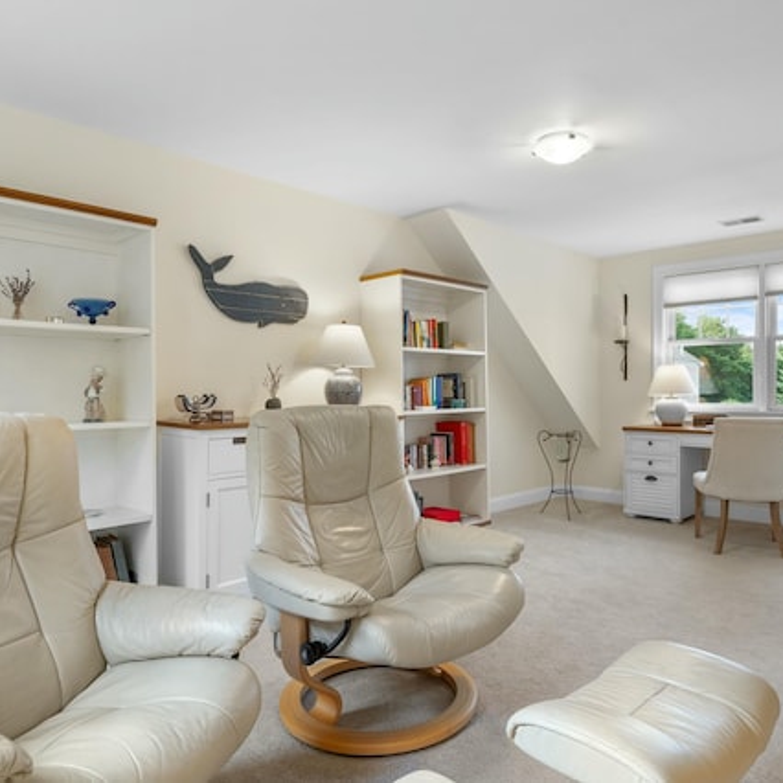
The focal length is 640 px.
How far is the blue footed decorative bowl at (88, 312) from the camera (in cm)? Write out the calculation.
Opposite edges: (66, 304), (116, 306)
True size ≈ 22.5 cm
Size in the image = √((116 − 66)² + (306 − 304)²) = 50 px
Distance from the camera = focal length × true size ÷ size in the image = 640 × 22.5 ÷ 50 = 288.0 cm
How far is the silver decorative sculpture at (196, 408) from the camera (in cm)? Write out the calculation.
Opposite edges: (175, 402), (217, 402)
True size ≈ 21.8 cm
Size in the image = 217 − 175 = 42 px
Distance from the camera = focal length × true size ÷ size in the image = 640 × 21.8 ÷ 42 = 332.2 cm
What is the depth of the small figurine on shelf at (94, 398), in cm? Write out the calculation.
Opposite edges: (94, 367), (94, 423)
True size ≈ 25.9 cm
Size in the image = 423 − 367 = 56 px
Distance from the camera = focal length × true size ÷ size in the image = 640 × 25.9 ÷ 56 = 296.0 cm
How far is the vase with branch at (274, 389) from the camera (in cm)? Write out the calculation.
Opposite edges: (274, 365), (273, 409)
True size ≈ 26.8 cm
Size in the image = √((274 − 273)² + (409 − 365)²) = 44 px
Distance from the camera = focal length × true size ÷ size in the image = 640 × 26.8 ÷ 44 = 389.8 cm
